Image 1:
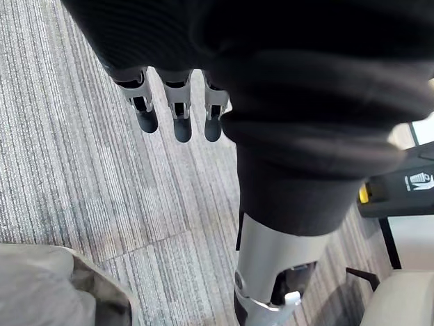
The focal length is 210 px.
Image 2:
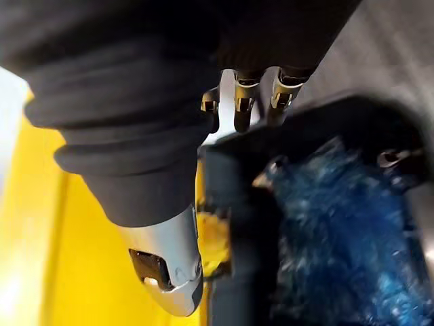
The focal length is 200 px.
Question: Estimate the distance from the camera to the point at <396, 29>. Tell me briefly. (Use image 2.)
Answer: Looks like 19.4in.

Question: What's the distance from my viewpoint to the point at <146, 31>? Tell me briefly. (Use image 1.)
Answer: About 2.6in.

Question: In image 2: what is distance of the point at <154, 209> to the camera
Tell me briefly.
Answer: Maybe 2.4in.

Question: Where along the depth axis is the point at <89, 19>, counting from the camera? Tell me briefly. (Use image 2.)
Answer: Estimated at 1.5in.

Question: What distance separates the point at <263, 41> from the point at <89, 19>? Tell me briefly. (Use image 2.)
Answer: 2.0in

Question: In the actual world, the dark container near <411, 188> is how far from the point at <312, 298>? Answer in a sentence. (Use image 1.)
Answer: It comes to 29.7in.

